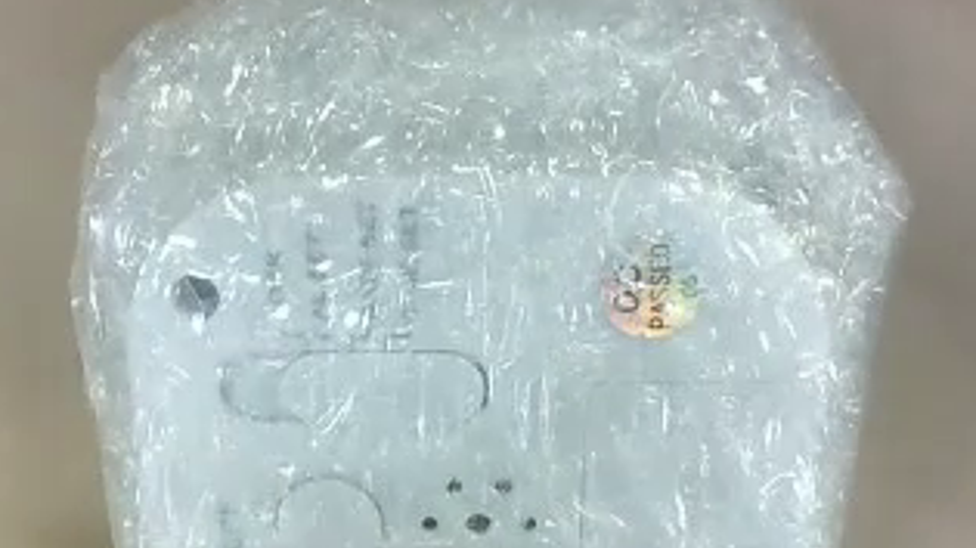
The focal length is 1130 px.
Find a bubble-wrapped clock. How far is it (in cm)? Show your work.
Position in the image: (475, 493)
Edge pixels: (107, 478), (847, 488)
Apparent span = √((847 − 107)² + (488 − 478)²) = 740 px
Physical span ≈ 7.1 cm
Distance from the camera = focal length × physical span / apparent span = 1130 × 7.1 / 740 = 10.8 cm
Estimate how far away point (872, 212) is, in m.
0.095
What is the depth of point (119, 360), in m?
0.100
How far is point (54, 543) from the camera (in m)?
0.173
